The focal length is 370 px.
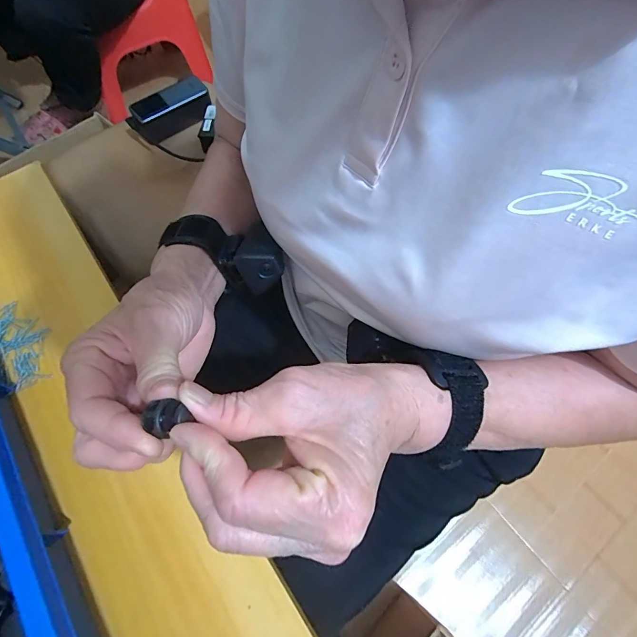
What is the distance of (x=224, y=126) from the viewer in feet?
1.011

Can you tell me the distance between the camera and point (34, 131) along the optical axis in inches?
42.38

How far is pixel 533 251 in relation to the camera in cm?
15.0

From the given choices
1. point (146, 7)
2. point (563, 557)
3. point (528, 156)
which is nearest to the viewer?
point (528, 156)

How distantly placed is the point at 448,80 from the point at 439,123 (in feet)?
0.048

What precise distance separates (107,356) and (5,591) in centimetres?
17.2

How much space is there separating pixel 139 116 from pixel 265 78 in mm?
502

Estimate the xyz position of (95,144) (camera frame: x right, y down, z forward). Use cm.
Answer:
(-39.6, -31.1, 60.4)

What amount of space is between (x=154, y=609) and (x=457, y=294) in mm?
270

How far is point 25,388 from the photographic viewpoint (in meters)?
0.298

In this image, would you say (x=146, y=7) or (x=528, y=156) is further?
(x=146, y=7)

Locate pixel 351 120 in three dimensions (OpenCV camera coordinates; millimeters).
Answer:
(14, -90, 160)

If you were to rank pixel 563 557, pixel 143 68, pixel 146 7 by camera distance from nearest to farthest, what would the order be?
pixel 563 557
pixel 146 7
pixel 143 68

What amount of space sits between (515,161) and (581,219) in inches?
1.24

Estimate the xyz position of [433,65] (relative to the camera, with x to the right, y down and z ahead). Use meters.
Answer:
(0.041, -0.092, 0.129)

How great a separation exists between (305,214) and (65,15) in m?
1.036

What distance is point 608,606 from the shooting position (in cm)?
68.1

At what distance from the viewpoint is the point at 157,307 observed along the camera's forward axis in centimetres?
19.0

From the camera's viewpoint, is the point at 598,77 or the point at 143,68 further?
the point at 143,68

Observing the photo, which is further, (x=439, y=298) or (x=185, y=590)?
(x=185, y=590)

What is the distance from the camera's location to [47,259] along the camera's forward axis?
1.177ft

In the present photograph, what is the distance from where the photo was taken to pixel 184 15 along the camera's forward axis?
1.017m

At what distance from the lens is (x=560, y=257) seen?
0.479 feet
